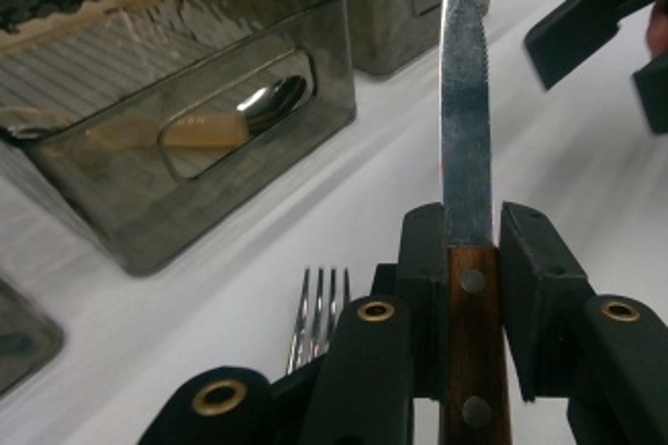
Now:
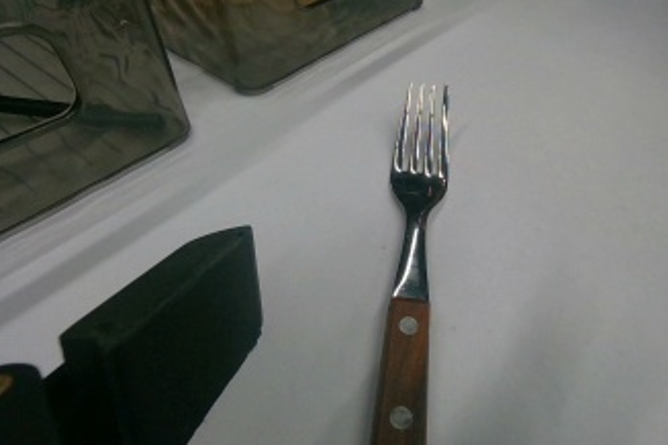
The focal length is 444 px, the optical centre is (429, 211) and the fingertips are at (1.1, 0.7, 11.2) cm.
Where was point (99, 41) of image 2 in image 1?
out of view
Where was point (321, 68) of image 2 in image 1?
[230, 226]
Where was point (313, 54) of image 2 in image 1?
[215, 214]
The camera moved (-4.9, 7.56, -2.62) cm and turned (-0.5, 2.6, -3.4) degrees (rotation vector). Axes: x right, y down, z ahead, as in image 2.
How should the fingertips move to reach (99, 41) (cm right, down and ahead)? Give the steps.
Match in image 1: out of view, so can't triangulate
Depth by eye ≈ 14.3 cm
Right of the camera ≈ -10.8 cm
Down from the camera ≈ -5.5 cm
From the fingertips = (right, down, depth) - fingertips = (-10.8, -5.5, 14.3) - (1.1, 0.7, 11.2) = (-11.9, -6.2, 3.1) cm
Between the fingers? no
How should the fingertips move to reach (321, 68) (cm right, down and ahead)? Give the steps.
Match in image 1: (230, 226)
Lens distortion: small
Corrected for the turn = (230, 226) rotated by (0.5, -2.6, 3.4) degrees = (205, 210)
Disparity in y = 210 - 68 = 142 px
Pixels from centre = 210 - 211 = -1 px
Depth = (focal length * move down - pixels from centre * move ahead) / disparity = (444 * 7.56 - (-1) * (-2.62)) / 142 = (3356.64 - 2.62) / 142 = 3354.02 / 142 = 23.6 cm
Right of the camera = (x - centre x) * depth / focal length = (321 - 429) * 23.6 / 444 = -5.7 cm
Down from the camera = (y - centre y) * depth / focal length = (68 - 211) * 23.6 / 444 = -7.6 cm
From the fingertips = (right, down, depth) - fingertips = (-5.7, -7.6, 23.6) - (1.1, 0.7, 11.2) = (-6.8, -8.3, 12.4) cm
Between the fingers? no
